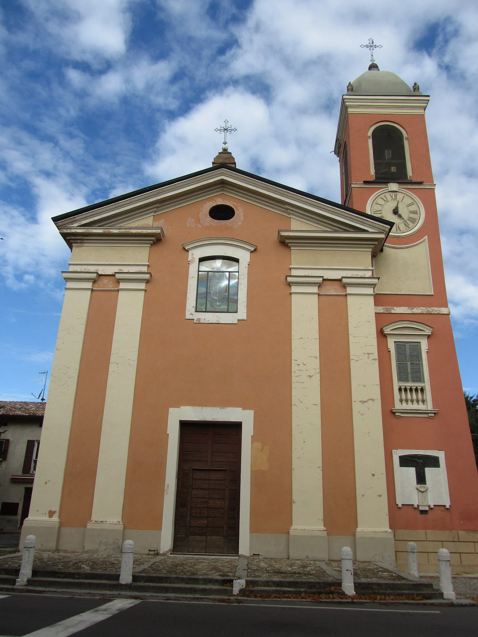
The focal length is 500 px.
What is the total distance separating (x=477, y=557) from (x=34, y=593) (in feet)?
30.9

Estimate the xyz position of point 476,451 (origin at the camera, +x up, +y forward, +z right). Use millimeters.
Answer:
(-7345, 27688, 13112)

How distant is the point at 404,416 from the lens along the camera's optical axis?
484 inches

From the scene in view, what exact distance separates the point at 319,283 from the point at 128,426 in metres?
5.71

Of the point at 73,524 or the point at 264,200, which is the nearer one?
the point at 73,524

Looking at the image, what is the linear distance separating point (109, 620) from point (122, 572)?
202 centimetres

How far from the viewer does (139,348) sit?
39.4 feet

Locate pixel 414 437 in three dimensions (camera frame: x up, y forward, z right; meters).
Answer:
(-2.89, 12.16, 4.25)

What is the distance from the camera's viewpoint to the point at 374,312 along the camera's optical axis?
42.5 ft

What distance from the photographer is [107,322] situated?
1233 centimetres

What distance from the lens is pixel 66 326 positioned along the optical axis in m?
12.3

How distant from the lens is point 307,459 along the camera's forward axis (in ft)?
36.1

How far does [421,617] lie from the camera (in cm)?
698

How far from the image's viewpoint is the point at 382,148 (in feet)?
52.5

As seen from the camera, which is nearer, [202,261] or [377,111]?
[202,261]

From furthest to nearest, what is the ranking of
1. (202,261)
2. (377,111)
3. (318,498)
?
1. (377,111)
2. (202,261)
3. (318,498)

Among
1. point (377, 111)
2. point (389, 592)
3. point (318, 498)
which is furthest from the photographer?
point (377, 111)

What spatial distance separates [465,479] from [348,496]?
126 inches

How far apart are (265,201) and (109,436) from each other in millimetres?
7157

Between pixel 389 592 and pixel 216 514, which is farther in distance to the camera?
pixel 216 514

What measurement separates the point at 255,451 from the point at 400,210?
8.40m

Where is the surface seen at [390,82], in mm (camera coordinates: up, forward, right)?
(8089, 17156, 5194)

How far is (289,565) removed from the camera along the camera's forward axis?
9531mm
